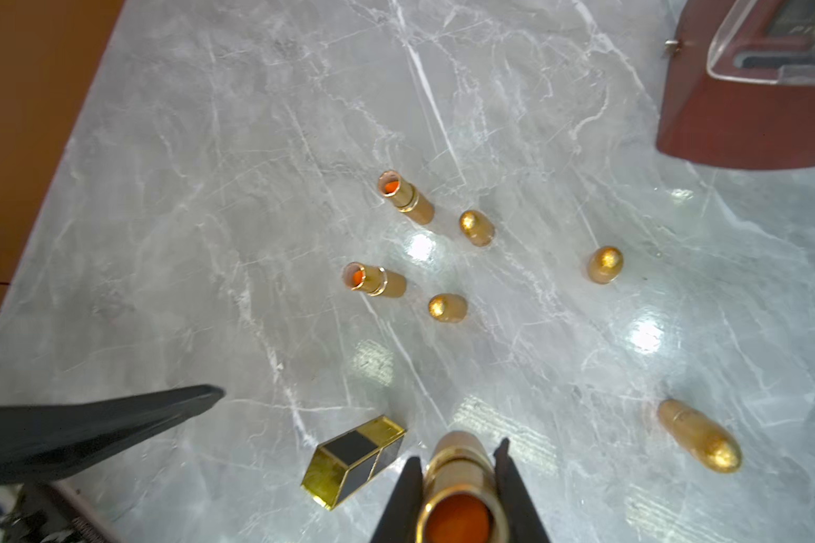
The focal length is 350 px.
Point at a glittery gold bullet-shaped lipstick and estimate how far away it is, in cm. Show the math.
Position in the image: (708, 441)
Endpoints: (687, 450), (712, 420)
Apparent span = sqrt((712 - 687)^2 + (450 - 420)^2) = 39 px
True span: about 1.6 cm
Depth = focal length * true span / apparent span = 350 * 1.6 / 39 = 14.4 cm
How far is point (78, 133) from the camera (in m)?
0.415
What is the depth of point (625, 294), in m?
0.228
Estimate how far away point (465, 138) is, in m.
0.274
